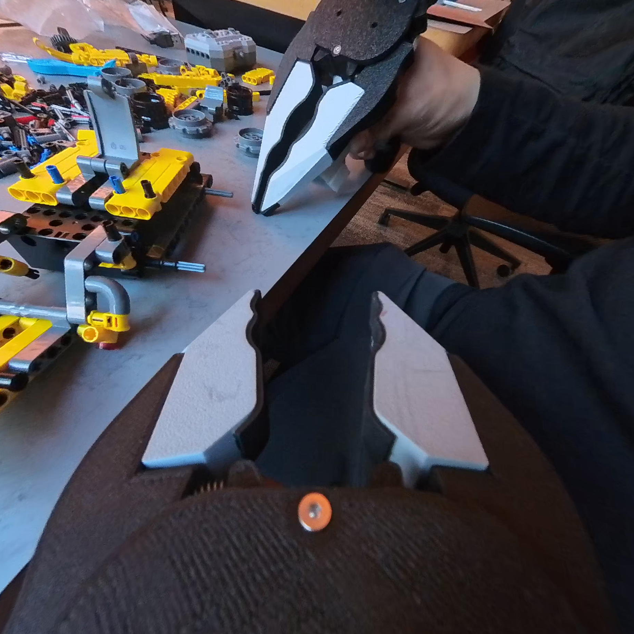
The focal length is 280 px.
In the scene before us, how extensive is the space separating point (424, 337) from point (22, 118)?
383 mm

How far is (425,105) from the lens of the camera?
0.206m

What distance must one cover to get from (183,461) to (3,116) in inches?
14.14

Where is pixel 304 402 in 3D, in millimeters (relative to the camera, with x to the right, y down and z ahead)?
(-10, 70, 224)

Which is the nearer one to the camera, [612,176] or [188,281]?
[188,281]

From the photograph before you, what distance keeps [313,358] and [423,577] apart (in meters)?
0.216

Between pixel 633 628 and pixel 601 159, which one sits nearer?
pixel 633 628

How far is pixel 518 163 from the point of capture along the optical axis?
24.6 centimetres

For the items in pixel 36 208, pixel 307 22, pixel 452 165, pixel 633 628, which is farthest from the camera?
pixel 452 165

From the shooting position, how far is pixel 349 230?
1.302 metres

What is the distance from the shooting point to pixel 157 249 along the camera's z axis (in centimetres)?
15.5

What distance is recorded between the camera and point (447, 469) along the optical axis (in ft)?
0.198

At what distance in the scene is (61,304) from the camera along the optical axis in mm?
148

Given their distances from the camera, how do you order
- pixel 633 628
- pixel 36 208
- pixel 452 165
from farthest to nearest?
pixel 452 165 → pixel 36 208 → pixel 633 628

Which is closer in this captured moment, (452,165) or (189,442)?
(189,442)

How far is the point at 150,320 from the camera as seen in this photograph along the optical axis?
0.490 ft

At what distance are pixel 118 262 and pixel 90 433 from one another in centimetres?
7.6

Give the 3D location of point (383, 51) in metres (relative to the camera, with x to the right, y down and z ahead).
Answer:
(0.040, -0.159, 0.167)

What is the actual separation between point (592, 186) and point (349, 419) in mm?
296

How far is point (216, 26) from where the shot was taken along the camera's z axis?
0.581m

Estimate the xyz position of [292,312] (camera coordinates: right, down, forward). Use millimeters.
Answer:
(-27, -4, 309)

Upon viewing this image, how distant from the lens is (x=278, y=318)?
0.996 feet

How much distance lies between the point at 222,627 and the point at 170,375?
0.060m
